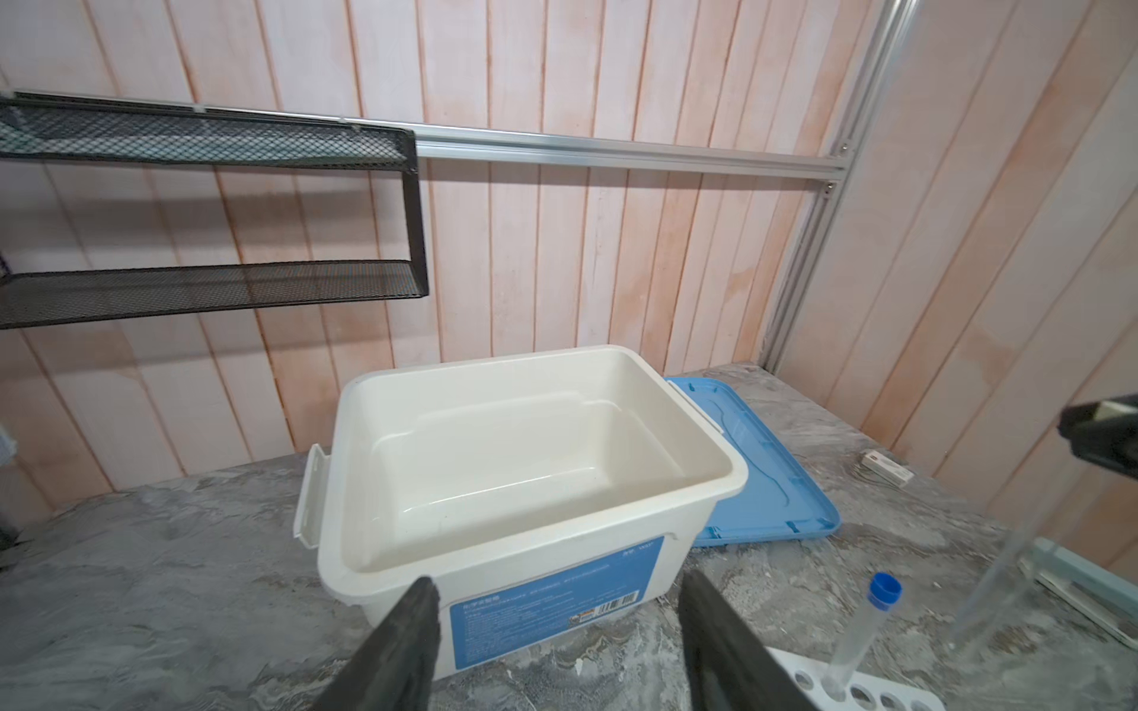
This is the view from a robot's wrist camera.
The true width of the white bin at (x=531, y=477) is 13.0 inches.
